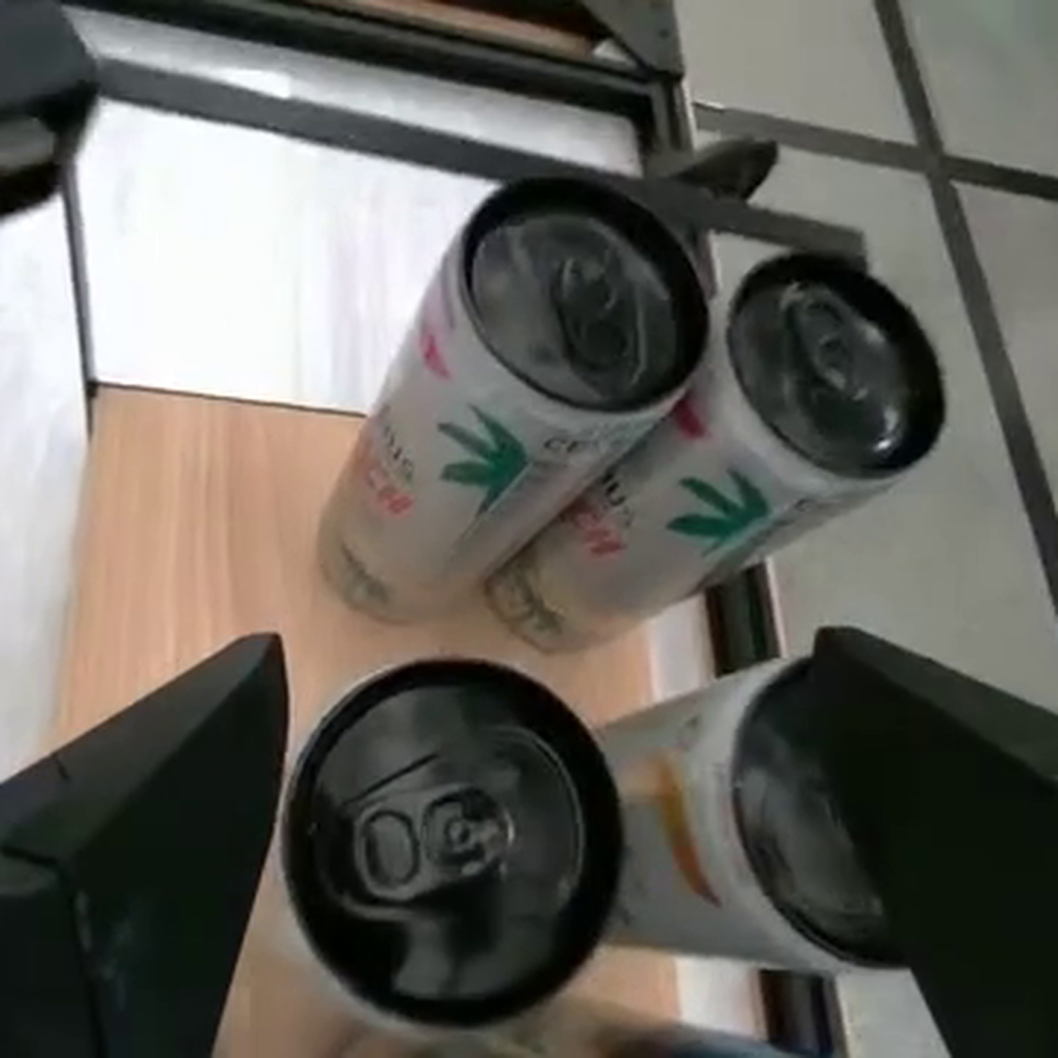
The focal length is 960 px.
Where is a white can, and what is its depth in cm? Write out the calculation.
Location: (745, 886)
Edges: (675, 701), (757, 961)
Apparent span = √((757 − 675)² + (961 − 701)²) = 273 px
Actual span ≈ 4.9 cm
Distance from the camera = focal length × actual span ÷ apparent span = 960 × 4.9 ÷ 273 = 17.2 cm
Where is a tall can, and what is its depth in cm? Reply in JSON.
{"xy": [803, 421], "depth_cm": 19.0}
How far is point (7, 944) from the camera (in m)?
0.050
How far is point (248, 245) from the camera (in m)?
0.409
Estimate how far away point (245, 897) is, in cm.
9.0
